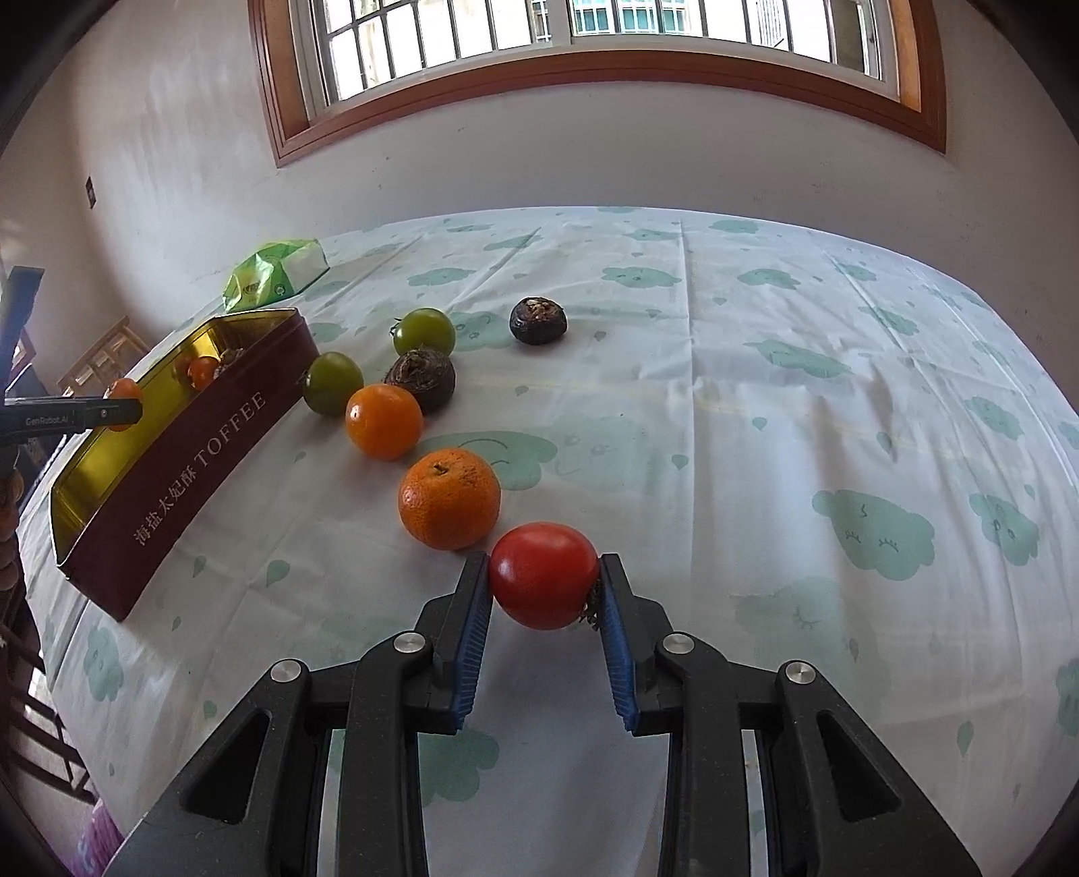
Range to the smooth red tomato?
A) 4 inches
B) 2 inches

A) 4 inches

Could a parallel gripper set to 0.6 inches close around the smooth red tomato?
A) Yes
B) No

B) No

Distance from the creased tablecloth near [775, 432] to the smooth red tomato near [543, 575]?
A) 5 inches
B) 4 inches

A) 5 inches

